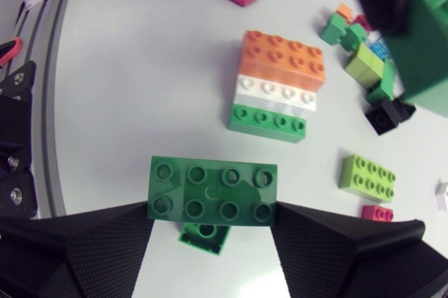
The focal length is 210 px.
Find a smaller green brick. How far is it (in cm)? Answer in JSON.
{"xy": [205, 235], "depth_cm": 14.1}
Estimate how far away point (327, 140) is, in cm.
18.4
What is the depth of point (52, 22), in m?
0.182
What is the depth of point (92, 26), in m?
0.207
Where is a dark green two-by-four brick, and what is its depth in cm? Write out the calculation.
Location: (215, 191)
Edges: (149, 187), (276, 197)
Apparent size = sqrt((276 - 149)**2 + (197 - 187)**2) = 127 px
True size ~ 6.8 cm
Depth = focal length * true size / apparent size = 210 * 6.8 / 127 = 11.2 cm
